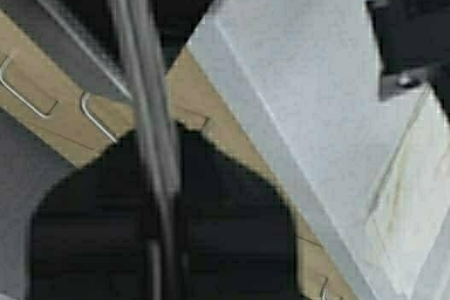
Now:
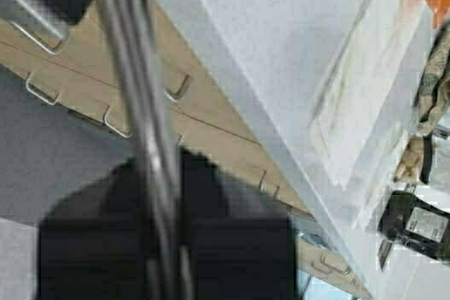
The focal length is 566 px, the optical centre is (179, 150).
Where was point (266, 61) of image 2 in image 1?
[319, 152]
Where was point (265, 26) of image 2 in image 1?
[316, 118]
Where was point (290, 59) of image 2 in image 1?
[343, 153]
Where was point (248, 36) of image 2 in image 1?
[300, 126]
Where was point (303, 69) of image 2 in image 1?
[356, 164]
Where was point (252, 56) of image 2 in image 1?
[305, 145]
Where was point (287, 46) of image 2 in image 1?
[339, 140]
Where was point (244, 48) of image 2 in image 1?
[297, 136]
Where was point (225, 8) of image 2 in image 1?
[279, 99]
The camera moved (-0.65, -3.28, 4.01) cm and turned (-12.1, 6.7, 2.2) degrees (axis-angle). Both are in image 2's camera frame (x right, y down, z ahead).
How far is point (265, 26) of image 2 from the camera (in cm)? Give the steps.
Same point in image 1: (316, 118)
Lens distortion: small
With the camera's turn undone = (316, 118) rotated by (12.1, -6.7, -2.2) degrees = (247, -7)
Shift in y = -7 - 26 = -33 px
Pixels from centre = -7 - 150 = -157 px
Depth = (focal length * move down - pixels from centre * move ahead) / shift = (566 * (-3.28) - (-157) * 4.01) / (-33) = (-1856.48 - (-629.57)) / (-33) = -1226.91 / (-33) = 37.2 cm
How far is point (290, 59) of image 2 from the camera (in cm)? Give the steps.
Same point in image 1: (343, 153)
Lens distortion: small
With the camera's turn undone = (343, 153) rotated by (12.1, -6.7, -2.2) degrees = (274, 28)
Shift in y = 28 - 59 = -31 px
Pixels from centre = 28 - 150 = -122 px
Depth = (focal length * move down - pixels from centre * move ahead) / shift = (566 * (-3.28) - (-122) * 4.01) / (-31) = (-1856.48 - (-489.22)) / (-31) = -1367.26 / (-31) = 44.1 cm
